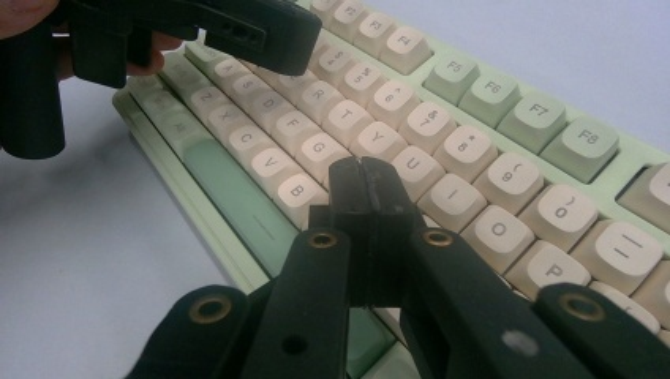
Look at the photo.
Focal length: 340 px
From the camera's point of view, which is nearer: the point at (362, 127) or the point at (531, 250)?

The point at (531, 250).

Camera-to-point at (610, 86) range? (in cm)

17.6 cm.

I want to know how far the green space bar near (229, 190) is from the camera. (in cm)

13.9 cm.

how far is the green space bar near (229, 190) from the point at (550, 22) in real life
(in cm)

21.3 cm.

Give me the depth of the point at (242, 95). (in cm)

16.4 cm.

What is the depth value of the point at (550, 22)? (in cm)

20.8 cm.

